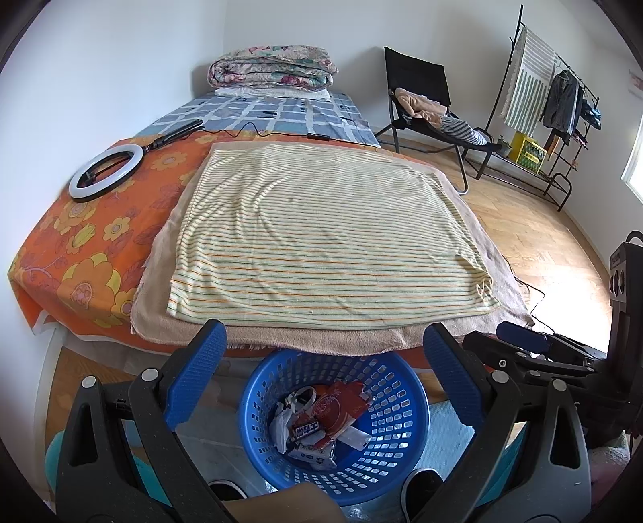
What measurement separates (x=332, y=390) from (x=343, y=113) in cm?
115.0

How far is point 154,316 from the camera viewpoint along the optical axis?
0.25 metres

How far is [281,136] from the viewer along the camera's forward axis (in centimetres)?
67.8

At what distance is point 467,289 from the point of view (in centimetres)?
36.1

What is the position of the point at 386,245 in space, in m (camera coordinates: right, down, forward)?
(0.103, -0.013, 0.390)

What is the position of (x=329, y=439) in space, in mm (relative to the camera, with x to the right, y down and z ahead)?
(13, 340, 358)

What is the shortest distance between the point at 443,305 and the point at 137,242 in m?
0.49

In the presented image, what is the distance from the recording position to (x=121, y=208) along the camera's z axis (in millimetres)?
374

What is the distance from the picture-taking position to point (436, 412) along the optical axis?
18.75 inches

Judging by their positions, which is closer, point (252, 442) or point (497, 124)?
point (252, 442)

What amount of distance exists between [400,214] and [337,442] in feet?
1.55

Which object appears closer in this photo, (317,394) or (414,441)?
(414,441)

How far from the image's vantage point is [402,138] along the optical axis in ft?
5.87

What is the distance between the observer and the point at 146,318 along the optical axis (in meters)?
0.24

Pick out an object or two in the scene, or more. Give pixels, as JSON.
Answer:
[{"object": "basket", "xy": [402, 475]}]

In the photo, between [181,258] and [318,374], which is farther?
[318,374]

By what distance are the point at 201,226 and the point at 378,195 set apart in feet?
1.12

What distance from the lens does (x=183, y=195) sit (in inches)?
15.92
